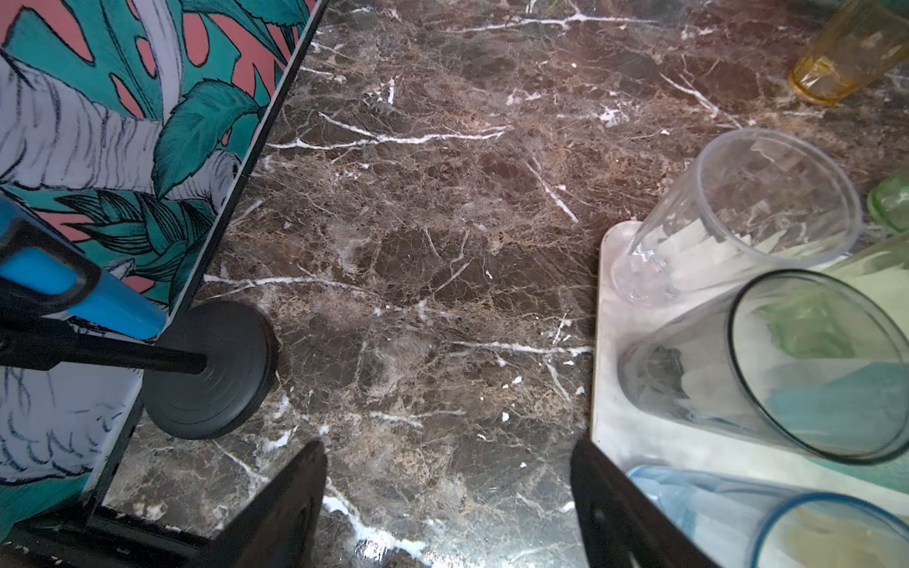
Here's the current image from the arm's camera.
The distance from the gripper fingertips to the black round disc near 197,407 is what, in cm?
Roughly 27.9 centimetres.
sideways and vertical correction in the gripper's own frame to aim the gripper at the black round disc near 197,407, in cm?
Left by 21.1 centimetres and down by 12.7 centimetres.
